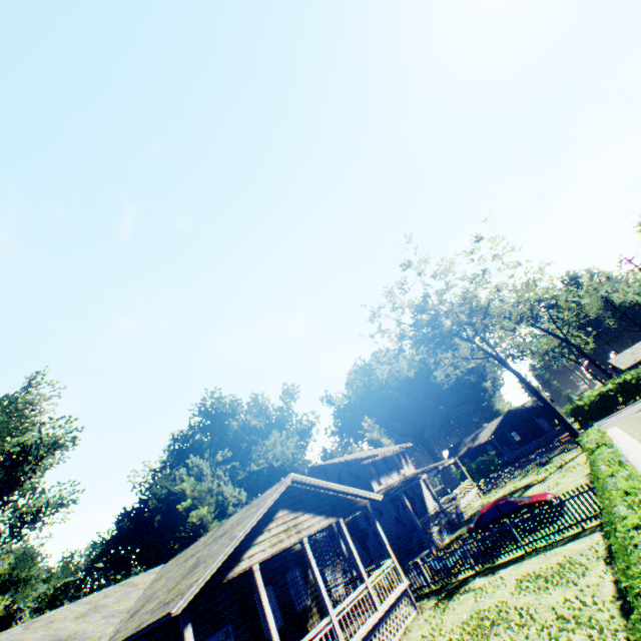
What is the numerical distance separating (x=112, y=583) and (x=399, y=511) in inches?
2323

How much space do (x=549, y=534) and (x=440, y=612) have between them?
5553mm

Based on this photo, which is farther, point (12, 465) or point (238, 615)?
point (12, 465)

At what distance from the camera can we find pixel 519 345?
33.2 metres

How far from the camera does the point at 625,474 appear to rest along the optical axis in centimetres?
947

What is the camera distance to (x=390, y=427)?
77125 millimetres

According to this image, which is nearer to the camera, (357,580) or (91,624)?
(91,624)

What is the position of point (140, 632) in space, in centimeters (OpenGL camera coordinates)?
(-474, -822, -845)

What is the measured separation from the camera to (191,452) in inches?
1860

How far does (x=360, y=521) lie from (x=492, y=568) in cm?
1382

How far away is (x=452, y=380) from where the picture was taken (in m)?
72.9

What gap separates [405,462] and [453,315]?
1778 centimetres

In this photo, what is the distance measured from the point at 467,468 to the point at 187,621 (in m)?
51.8

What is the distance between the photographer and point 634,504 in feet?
23.7

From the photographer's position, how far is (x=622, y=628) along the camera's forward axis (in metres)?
6.84

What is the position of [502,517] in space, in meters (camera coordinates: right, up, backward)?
(9.29, -10.06, -16.38)

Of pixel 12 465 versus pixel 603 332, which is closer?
pixel 12 465

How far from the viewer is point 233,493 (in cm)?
3978

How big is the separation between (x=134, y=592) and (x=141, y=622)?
6831mm

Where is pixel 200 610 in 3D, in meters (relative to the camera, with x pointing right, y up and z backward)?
(-4.44, -10.75, -11.88)

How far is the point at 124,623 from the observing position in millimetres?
10531

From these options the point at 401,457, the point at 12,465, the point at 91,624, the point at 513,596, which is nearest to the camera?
the point at 513,596

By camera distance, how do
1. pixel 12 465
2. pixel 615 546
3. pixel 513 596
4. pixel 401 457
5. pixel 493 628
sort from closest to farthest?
pixel 615 546, pixel 493 628, pixel 513 596, pixel 12 465, pixel 401 457
